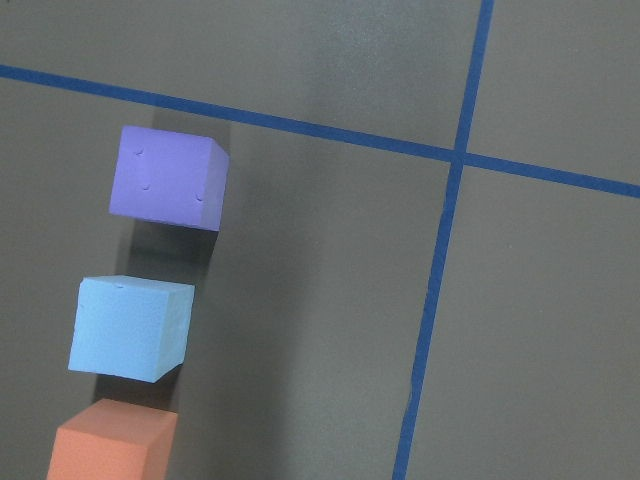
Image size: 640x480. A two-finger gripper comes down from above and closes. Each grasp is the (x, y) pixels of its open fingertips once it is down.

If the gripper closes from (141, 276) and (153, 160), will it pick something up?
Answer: No

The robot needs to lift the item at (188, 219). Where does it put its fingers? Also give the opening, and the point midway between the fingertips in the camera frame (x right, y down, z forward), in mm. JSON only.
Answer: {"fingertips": [[158, 124], [192, 241]], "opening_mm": 90, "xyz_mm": [-106, -41, 338]}

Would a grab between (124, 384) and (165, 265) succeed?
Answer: Yes

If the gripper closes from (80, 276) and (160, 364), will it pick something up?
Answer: No

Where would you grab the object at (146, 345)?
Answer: [[104, 268], [166, 380]]

